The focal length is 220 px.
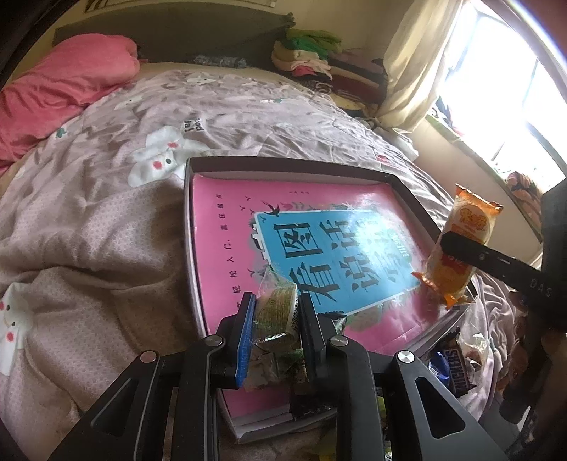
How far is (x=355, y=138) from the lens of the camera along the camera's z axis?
1.638 feet

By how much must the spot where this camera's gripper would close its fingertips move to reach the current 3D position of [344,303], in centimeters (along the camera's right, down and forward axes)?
(5.4, 1.5, 3.9)

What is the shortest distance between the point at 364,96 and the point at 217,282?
75.57 inches

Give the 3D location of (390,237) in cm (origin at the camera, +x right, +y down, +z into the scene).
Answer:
(13.6, -0.6, 24.2)

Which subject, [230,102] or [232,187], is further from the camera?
[230,102]

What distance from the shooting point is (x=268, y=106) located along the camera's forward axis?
49.8 cm

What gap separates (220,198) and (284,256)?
0.270 feet

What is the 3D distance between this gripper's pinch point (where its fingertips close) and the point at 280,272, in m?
0.043

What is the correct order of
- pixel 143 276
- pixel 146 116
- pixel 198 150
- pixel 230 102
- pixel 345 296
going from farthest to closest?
pixel 230 102
pixel 146 116
pixel 198 150
pixel 345 296
pixel 143 276

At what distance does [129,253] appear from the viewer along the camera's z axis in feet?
0.392

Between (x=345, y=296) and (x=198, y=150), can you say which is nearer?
(x=345, y=296)

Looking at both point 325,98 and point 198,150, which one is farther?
point 325,98

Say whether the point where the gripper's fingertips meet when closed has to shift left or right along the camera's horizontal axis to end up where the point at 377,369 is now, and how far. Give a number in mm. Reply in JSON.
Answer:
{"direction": "right", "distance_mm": 37}

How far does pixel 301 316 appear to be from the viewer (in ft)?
0.331

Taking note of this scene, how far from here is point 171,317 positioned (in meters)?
0.121

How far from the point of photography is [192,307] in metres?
0.109

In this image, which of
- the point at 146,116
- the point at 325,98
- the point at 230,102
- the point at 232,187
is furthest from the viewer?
the point at 325,98

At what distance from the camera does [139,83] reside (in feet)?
1.481

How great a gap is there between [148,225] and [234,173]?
0.108 meters

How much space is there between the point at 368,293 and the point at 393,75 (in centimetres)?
196.6

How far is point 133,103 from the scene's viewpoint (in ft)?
1.114

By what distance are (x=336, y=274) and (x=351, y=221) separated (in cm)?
7.8

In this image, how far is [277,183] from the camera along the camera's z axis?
0.793ft

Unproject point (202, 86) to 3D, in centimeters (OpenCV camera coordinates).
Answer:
(-22.6, -46.0, 49.6)

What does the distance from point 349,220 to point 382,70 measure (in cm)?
201.4

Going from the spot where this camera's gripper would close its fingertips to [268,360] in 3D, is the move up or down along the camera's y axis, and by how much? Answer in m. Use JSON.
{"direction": "down", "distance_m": 0.035}

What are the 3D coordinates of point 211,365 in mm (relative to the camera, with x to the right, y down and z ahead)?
(-24, 44, 67)
